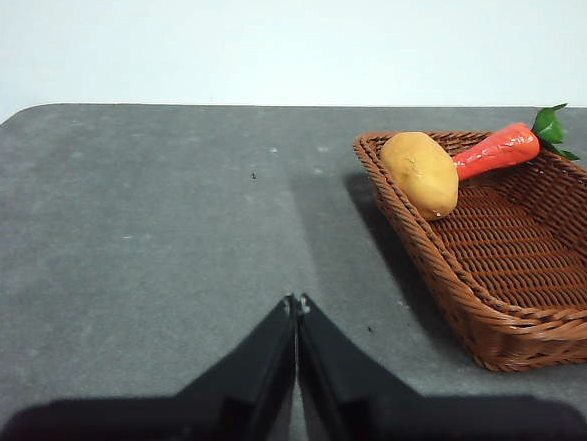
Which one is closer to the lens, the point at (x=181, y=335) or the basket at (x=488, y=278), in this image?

the point at (x=181, y=335)

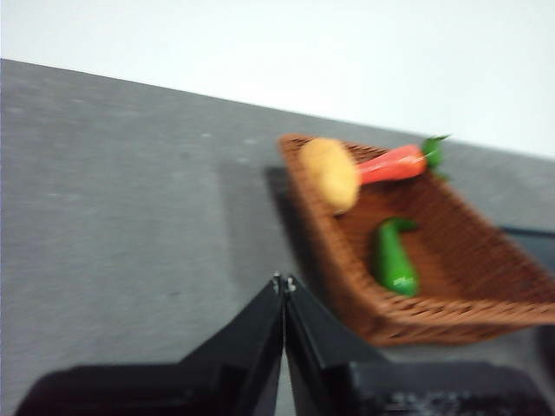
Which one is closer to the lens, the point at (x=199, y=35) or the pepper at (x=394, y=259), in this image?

the pepper at (x=394, y=259)

